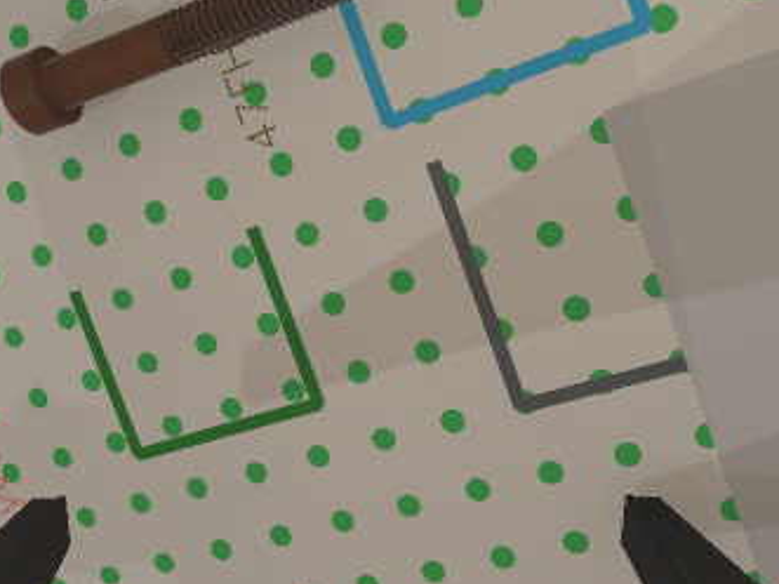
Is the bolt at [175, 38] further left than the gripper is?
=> yep
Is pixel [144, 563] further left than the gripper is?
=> yep
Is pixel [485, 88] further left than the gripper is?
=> nope
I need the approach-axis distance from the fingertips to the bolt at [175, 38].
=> 1.6 cm
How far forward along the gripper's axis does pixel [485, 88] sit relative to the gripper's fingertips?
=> 1.3 cm
